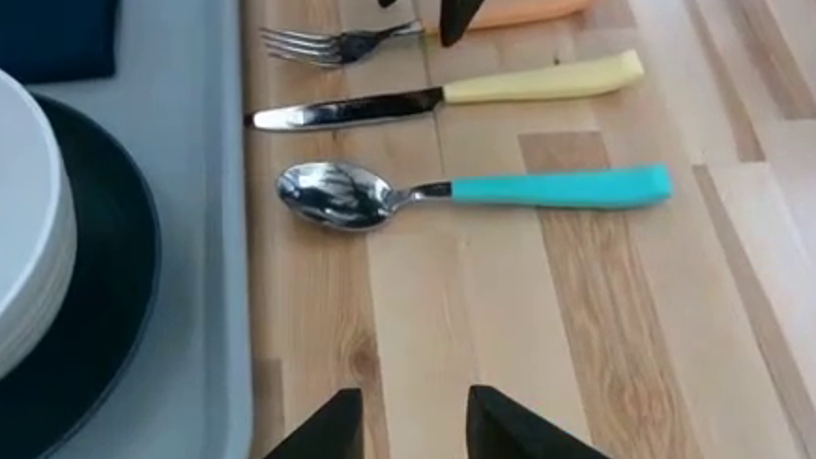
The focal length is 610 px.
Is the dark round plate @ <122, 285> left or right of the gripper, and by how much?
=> 112 mm to the left
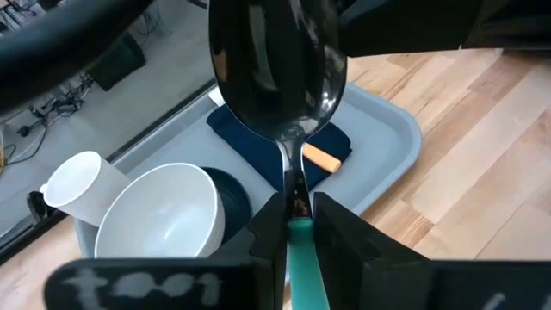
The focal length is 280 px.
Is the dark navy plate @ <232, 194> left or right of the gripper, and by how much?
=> 68 mm to the left
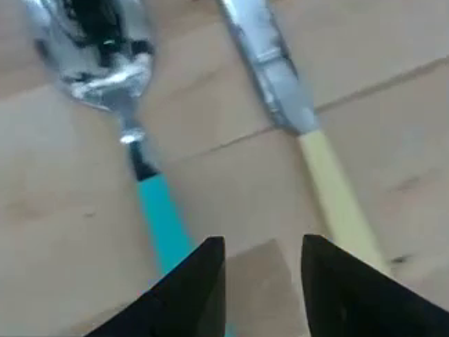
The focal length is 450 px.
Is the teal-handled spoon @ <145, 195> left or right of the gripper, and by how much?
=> 40 mm to the left
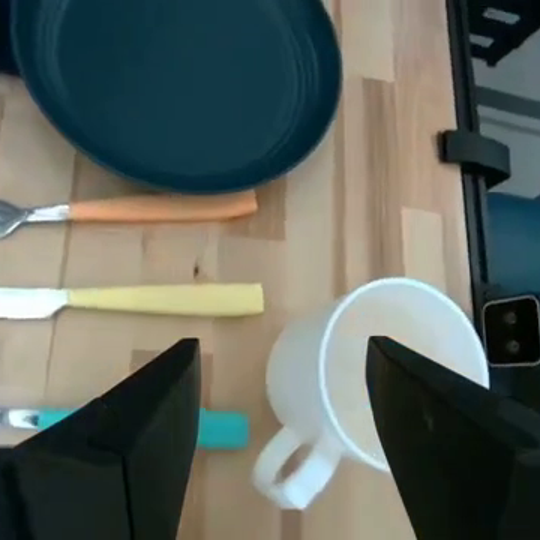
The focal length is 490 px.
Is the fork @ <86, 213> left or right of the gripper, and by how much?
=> 101 mm to the left
